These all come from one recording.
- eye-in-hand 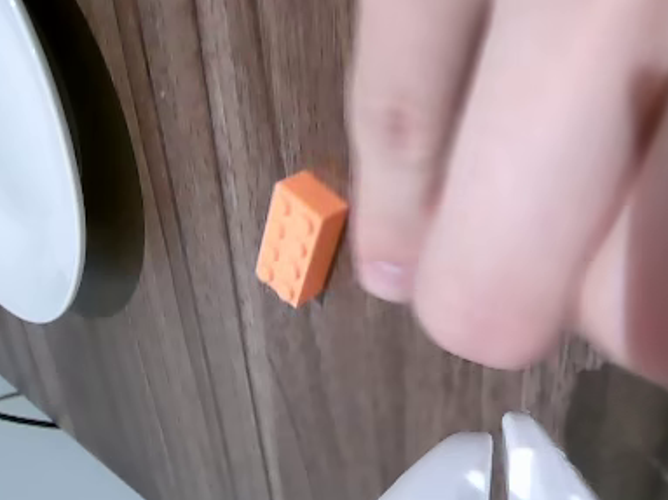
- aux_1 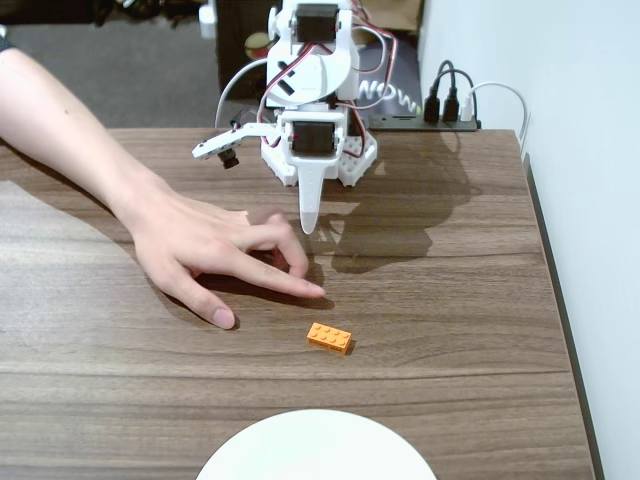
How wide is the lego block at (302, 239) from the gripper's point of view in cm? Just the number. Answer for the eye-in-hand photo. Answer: 2.0
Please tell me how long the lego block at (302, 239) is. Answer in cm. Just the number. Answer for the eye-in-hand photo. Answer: 3.5
